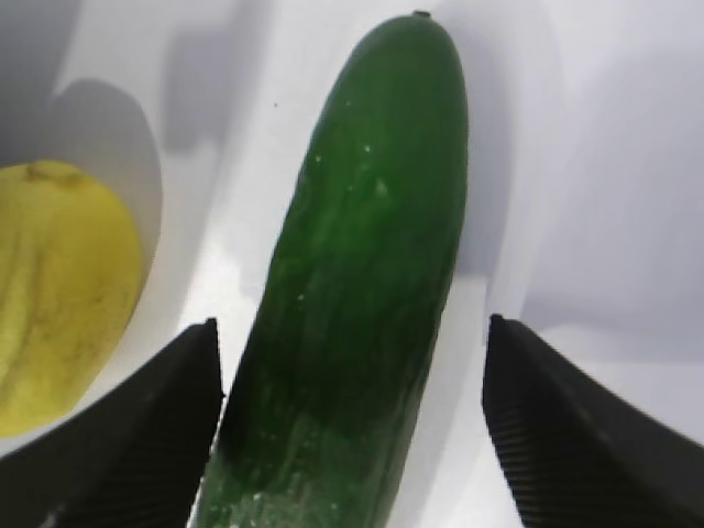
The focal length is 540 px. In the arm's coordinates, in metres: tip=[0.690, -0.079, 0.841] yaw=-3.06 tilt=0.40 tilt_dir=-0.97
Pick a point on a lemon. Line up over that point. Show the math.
Lemon: at (59, 293)
Where the gripper would land: (349, 357)
Gap right in the picture: about -0.062 m
Gap up in the picture: about 0.014 m
Picture right, in the arm's axes = (cos(yaw), sin(yaw)) = (cos(-3.06), sin(-3.06)) = (-0.997, -0.082)
Picture up, in the arm's axes = (-sin(yaw), cos(yaw)) = (0.082, -0.997)
Move = gap right * picture right + gap up * picture up = -0.062 * (-0.997, -0.082) + 0.014 * (0.082, -0.997) = (0.063, -0.009) m
Target = tip + move = (0.690, -0.079) + (0.063, -0.009) = (0.753, -0.088) m
Distance to move = sqrt(0.063^2 + (-0.009)^2) = 0.064 m
Lined up before moving (within 0.02 m)? 0.064 >= 0.02, so no
